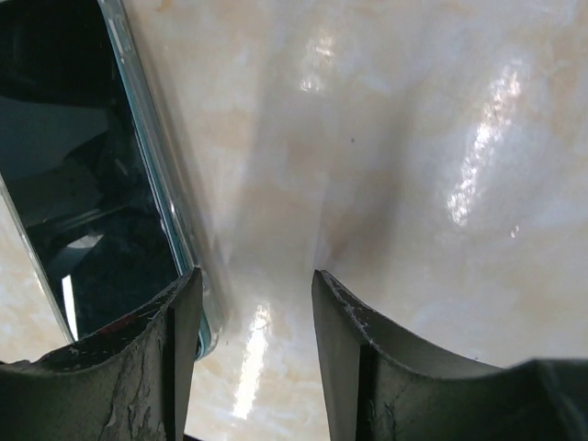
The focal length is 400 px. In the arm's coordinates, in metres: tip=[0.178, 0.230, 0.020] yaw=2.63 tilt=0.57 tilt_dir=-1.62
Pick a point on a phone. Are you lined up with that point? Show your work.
Phone: pixel (60, 101)
Where the gripper would land: (264, 265)
Offset right in the image ~ -0.071 m
Offset up in the image ~ 0.062 m
Image right, in the arm's axes = (cos(yaw), sin(yaw)) = (cos(2.63), sin(2.63)) = (-0.872, 0.490)
Image up, in the arm's axes = (-sin(yaw), cos(yaw)) = (-0.490, -0.872)
Move = offset right * image right + offset up * image up = -0.071 * (-0.872, 0.490) + 0.062 * (-0.490, -0.872) = (0.032, -0.089) m
Target = tip + move = (0.178, 0.230) + (0.032, -0.089) = (0.210, 0.141) m
Length of the move = sqrt(0.032**2 + (-0.089)**2) = 0.095 m
Lined up (within 0.02 m)? 0.095 >= 0.02, so no
